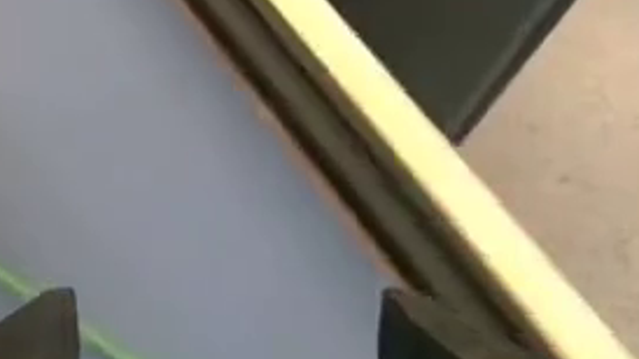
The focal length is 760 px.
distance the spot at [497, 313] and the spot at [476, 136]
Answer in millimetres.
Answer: 1013 millimetres
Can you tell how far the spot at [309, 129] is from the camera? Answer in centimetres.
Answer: 26.6 centimetres
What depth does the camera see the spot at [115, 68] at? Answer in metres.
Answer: 0.277 metres
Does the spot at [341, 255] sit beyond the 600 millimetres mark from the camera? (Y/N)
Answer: N
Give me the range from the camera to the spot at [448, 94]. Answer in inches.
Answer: 39.9 inches
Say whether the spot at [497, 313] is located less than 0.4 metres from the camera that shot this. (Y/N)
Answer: Y
